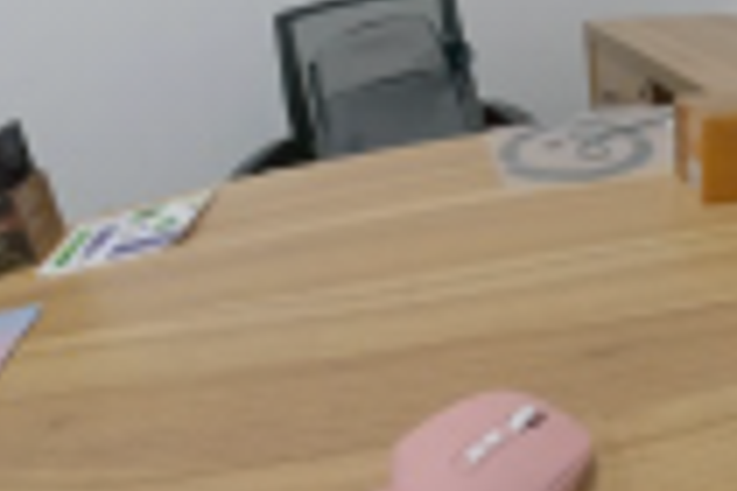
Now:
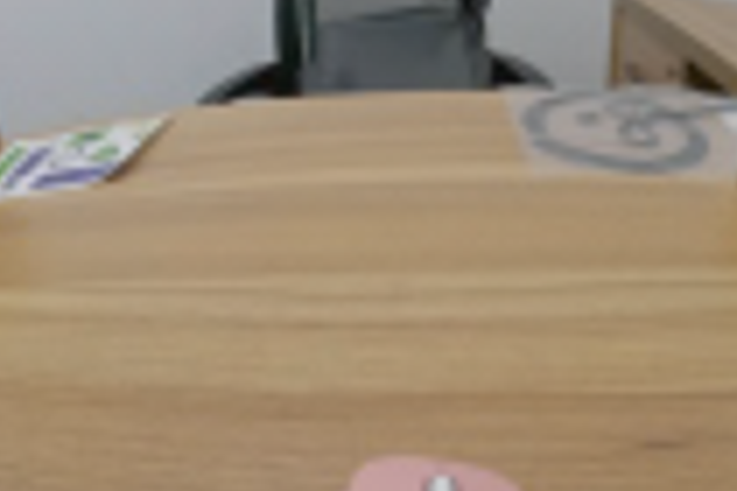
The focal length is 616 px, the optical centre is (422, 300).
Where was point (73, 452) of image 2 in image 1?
[189, 417]
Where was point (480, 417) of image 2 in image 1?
[473, 351]
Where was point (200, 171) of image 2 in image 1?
[249, 228]
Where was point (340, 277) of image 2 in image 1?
[368, 282]
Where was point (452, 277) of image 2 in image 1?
[449, 271]
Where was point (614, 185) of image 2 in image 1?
[571, 191]
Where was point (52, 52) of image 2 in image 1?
[78, 149]
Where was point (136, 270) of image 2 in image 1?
[214, 300]
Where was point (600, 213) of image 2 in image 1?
[559, 213]
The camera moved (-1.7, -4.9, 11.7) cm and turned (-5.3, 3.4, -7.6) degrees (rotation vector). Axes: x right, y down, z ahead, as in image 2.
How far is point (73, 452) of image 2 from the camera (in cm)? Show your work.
Same point in image 1: (189, 417)
Lens distortion: too large to triangulate
Estimated depth ≈ 23.3 cm
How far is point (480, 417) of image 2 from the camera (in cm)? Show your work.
Same point in image 1: (473, 351)
Lens distortion: small
Without the rotation = (473, 351) rotated by (5.3, -3.4, 7.6) degrees = (433, 298)
Parallax in y = 298 − 417 = -119 px
Pixels from centre = 298 − 300 = -2 px
Depth = (focal length × move down − pixels from centre × move ahead) / parallax = (616 × (-4.9) − (-2) × 11.7) / (-119) = (-3018.4 − (-23.4)) / (-119) = -2995 / (-119) = 25.2 cm
